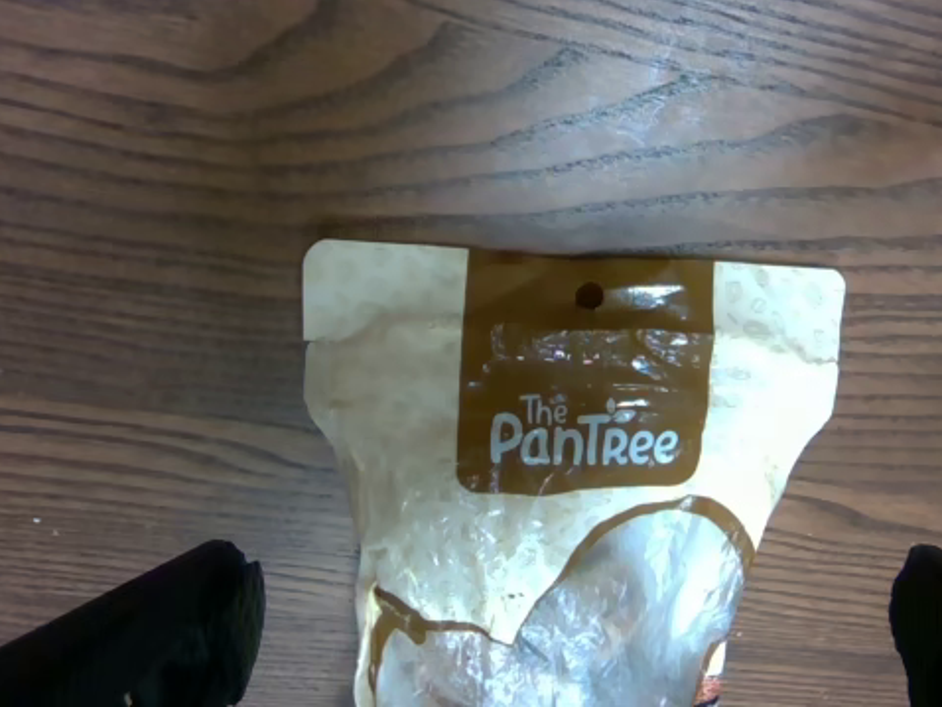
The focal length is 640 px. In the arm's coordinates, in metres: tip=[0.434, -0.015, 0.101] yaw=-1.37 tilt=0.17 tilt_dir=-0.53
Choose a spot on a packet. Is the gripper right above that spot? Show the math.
Packet: at (568, 404)
Where the gripper would land: (518, 383)
Error right in the image ≈ 0.013 m
Error up in the image ≈ -0.006 m
Image right, in the arm's axes = (cos(yaw), sin(yaw)) = (cos(-1.37), sin(-1.37)) = (0.199, -0.980)
Image up, in the arm's axes = (-sin(yaw), cos(yaw)) = (0.980, 0.199)
Move = error right × image right + error up × image up = 0.013 × (0.199, -0.980) + (-0.006) × (0.980, 0.199) = (-0.003, -0.014) m
Goal = tip + move = (0.434, -0.015) + (-0.003, -0.014) = (0.431, -0.029) m
Distance to move = √((-0.003)² + (-0.014)²) = 0.014 m
Lined up (within 0.02 m)? 0.014 < 0.02, so yes
